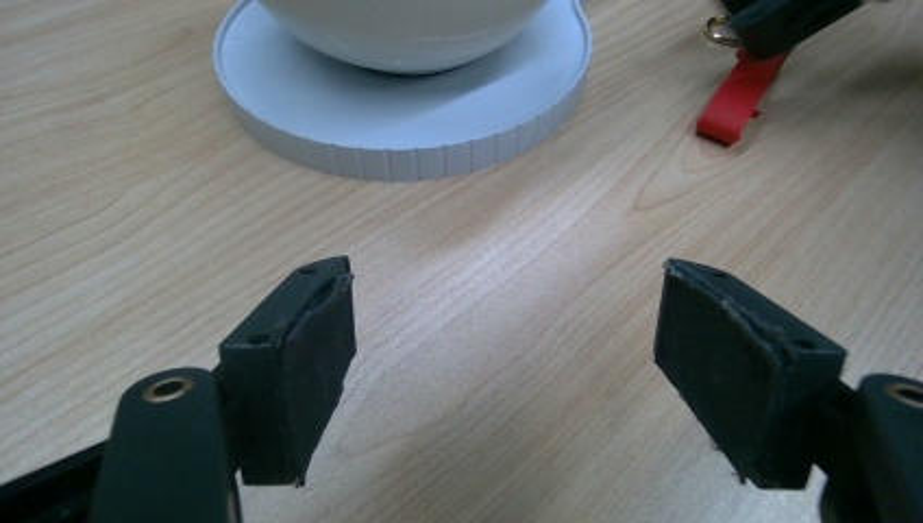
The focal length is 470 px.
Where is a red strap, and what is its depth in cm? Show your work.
Position in the image: (725, 116)
Opposite edges: (725, 83), (757, 101)
Span in pixels = sqrt((757 - 725)^2 + (101 - 83)^2) = 37 px
Actual span ≈ 1.5 cm
Distance = focal length * actual span / span in pixels = 470 * 1.5 / 37 = 19.1 cm
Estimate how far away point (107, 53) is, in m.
0.218
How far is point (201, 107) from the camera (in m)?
0.200
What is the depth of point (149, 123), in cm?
19.3
